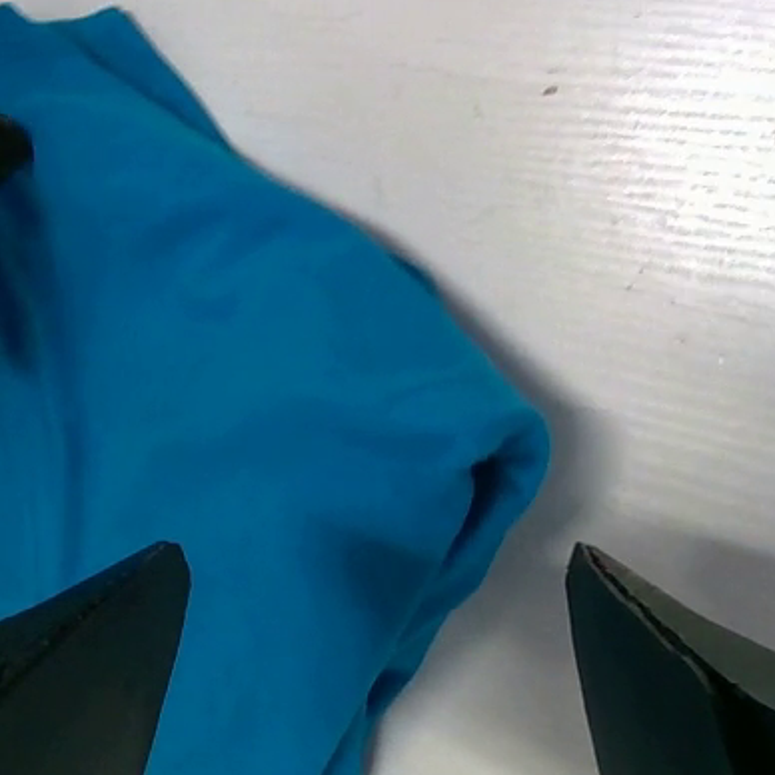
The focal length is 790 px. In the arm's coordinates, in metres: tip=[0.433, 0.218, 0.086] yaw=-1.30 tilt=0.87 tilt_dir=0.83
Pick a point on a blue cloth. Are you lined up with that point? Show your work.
Blue cloth: pixel (164, 350)
Where the gripper would land if lowered straight down: (481, 519)
Gap right in the image ≈ -0.103 m
Gap up in the image ≈ 0.038 m
Image right, in the arm's axes = (cos(yaw), sin(yaw)) = (cos(-1.30), sin(-1.30)) = (0.267, -0.964)
Image up, in the arm's axes = (-sin(yaw), cos(yaw)) = (0.964, 0.267)
Move = gap right × image right + gap up × image up = -0.103 × (0.267, -0.964) + 0.038 × (0.964, 0.267) = (0.009, 0.109) m
Goal = tip + move = (0.433, 0.218) + (0.009, 0.109) = (0.442, 0.327) m
Distance to move = √(0.009² + 0.109²) = 0.109 m
Lined up (within 0.02 m)? 0.109 ≥ 0.02, so no
